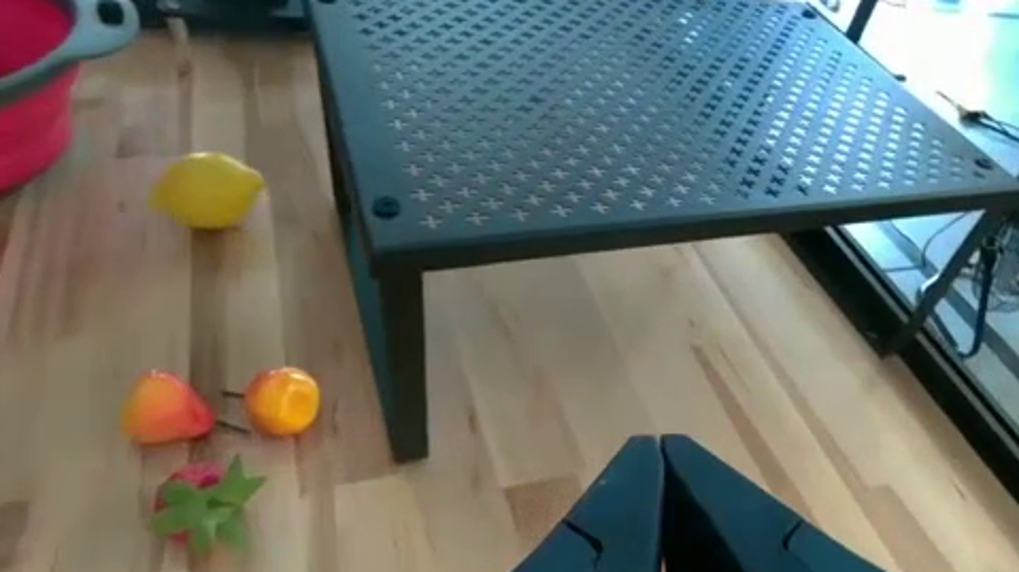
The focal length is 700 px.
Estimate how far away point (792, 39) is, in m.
0.421
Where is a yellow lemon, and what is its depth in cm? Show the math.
Location: (209, 188)
Opposite edges: (188, 223), (225, 157)
Span in the image = sqrt((225 - 188)**2 + (223 - 157)**2) = 76 px
Real span ~ 4.4 cm
Distance = focal length * real span / span in the image = 700 * 4.4 / 76 = 40.5 cm
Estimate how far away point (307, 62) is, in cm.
55.7
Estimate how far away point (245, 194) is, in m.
0.401
